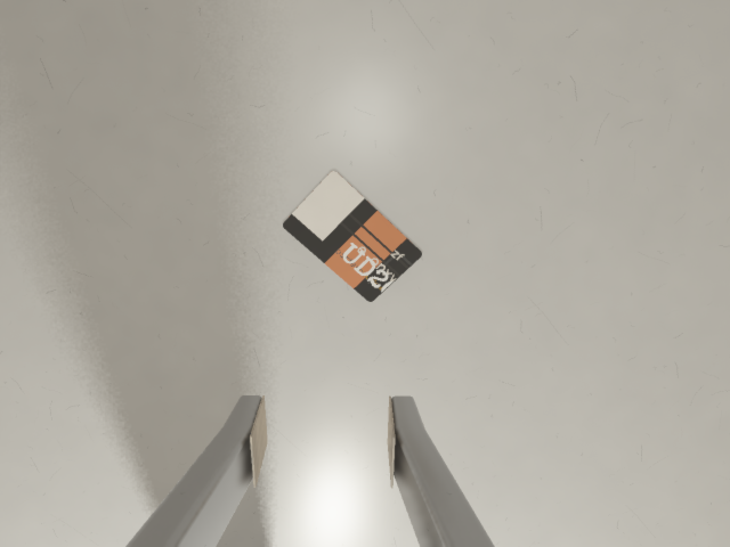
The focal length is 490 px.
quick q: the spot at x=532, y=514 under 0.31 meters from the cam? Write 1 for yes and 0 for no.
0
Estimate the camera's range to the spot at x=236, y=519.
0.450 meters
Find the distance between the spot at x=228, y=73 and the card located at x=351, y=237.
0.129 meters
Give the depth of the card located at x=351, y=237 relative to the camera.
0.341 meters
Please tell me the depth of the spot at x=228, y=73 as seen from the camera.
0.301 meters
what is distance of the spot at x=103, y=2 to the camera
0.287 meters
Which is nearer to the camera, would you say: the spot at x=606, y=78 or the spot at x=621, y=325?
the spot at x=606, y=78
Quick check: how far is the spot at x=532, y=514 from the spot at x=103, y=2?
0.507 meters
